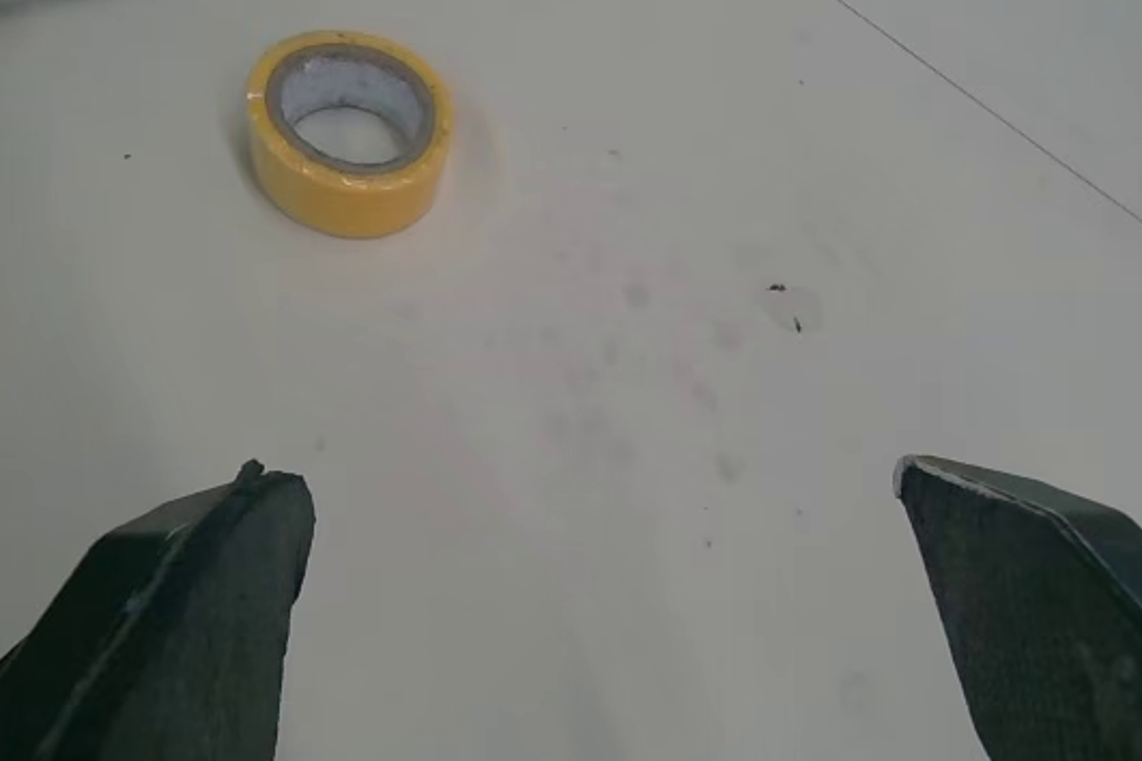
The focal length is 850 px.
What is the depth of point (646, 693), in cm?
17.1
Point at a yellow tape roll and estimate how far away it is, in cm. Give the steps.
Location: (306, 74)
Edges: (250, 135), (452, 135)
Span in pixels = 452 − 250 = 202 px
True span ≈ 4.3 cm
Distance = focal length × true span / span in pixels = 850 × 4.3 / 202 = 18.1 cm
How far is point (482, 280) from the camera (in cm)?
20.1
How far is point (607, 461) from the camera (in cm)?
19.2
